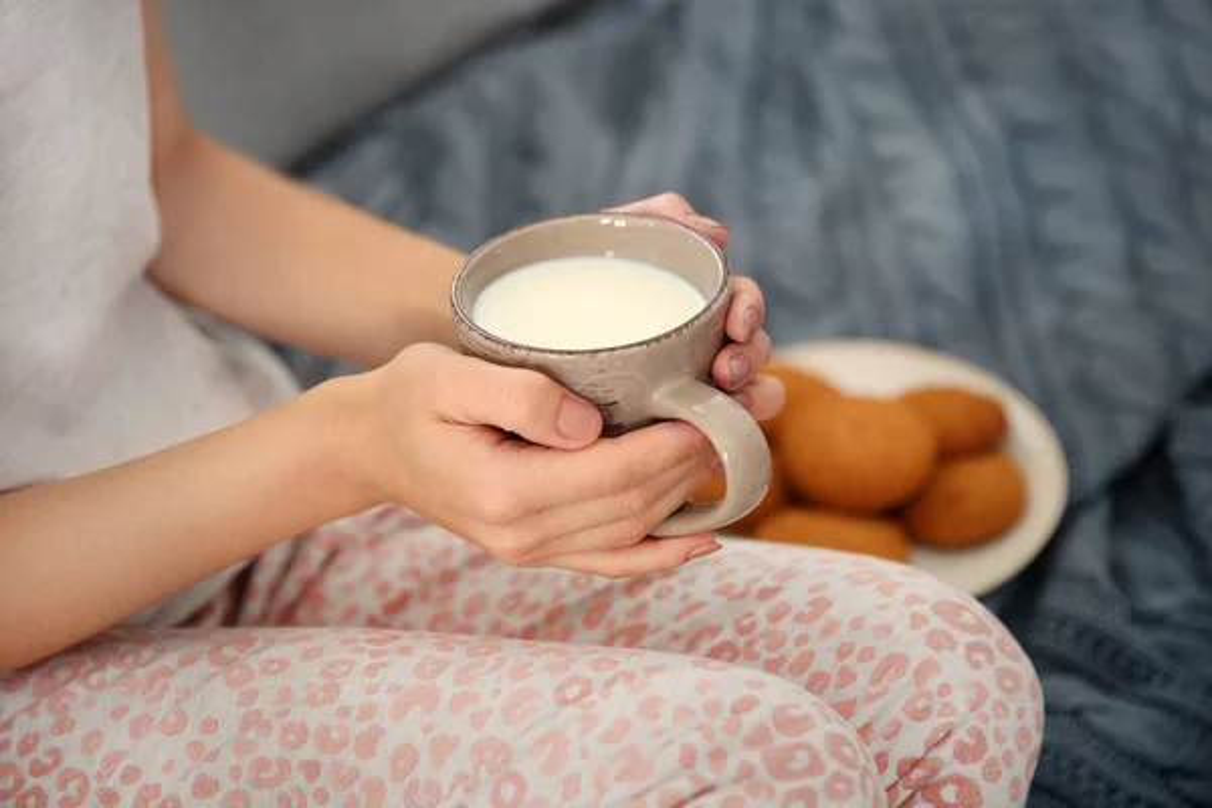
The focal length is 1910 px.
Compute the depth of the white plate at (1021, 445) in camera coordinates.
Options: 178.6 cm | 88.1 cm
Answer: 88.1 cm
What is the Euclidean distance between the white plate at (1021, 445) and the cookie at (837, 532)?
Options: 6.0 cm | 12.9 cm
Answer: 12.9 cm
The cookie at (837, 532) vs the ceramic mug at (641, 362), which is nearer the lens?
Options: the cookie | the ceramic mug
Answer: the ceramic mug
